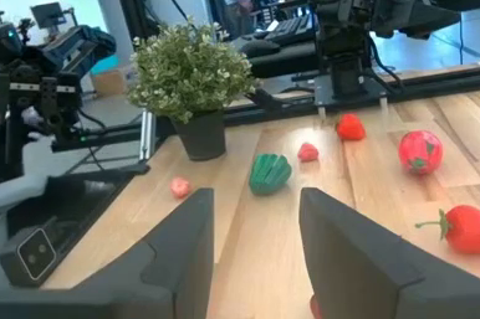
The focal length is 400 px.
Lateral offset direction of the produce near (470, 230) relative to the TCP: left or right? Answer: right
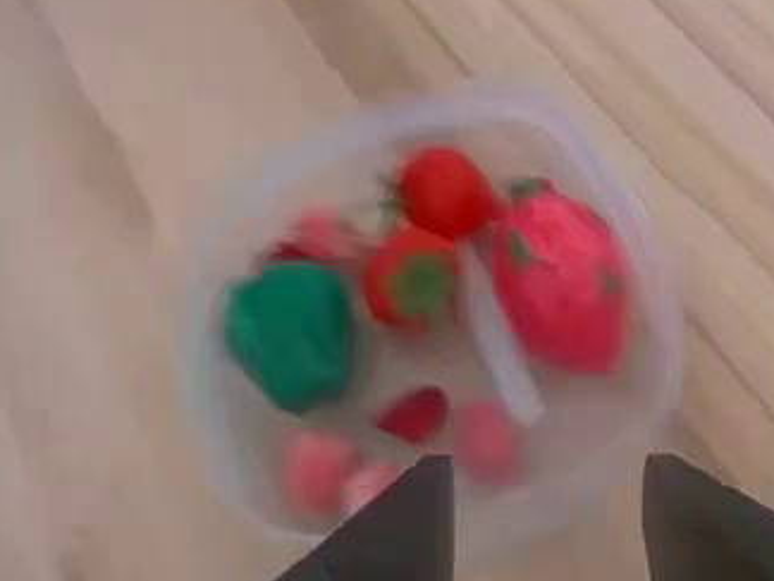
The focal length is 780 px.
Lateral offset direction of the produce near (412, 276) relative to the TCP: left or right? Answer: left
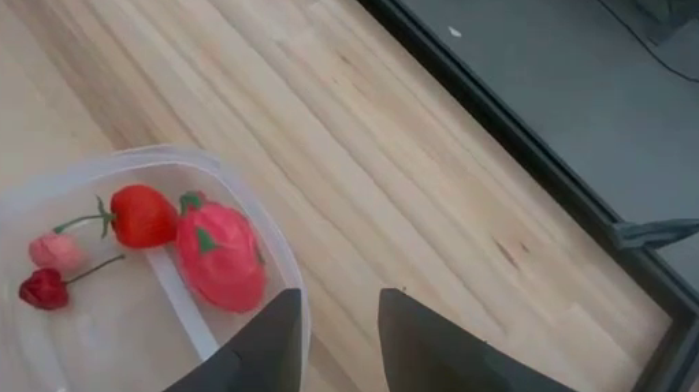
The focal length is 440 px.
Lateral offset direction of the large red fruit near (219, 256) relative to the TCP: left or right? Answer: left
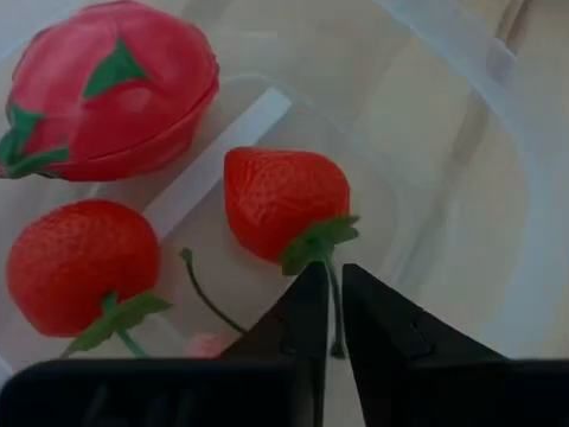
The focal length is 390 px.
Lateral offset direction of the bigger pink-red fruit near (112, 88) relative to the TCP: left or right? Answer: left
